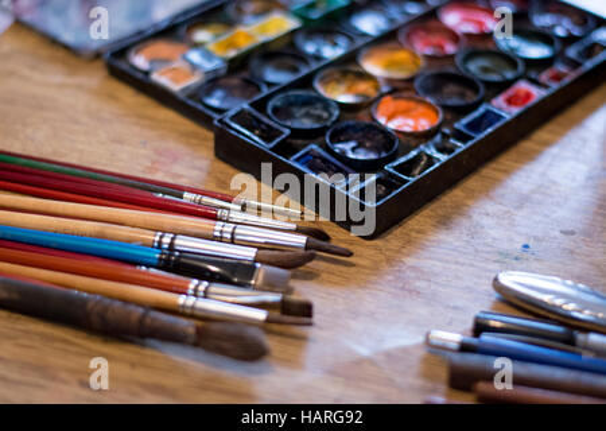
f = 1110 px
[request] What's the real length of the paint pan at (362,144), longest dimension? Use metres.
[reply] 0.031m
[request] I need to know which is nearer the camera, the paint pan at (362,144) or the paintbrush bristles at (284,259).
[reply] the paintbrush bristles
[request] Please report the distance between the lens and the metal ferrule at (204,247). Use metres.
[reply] 0.418m
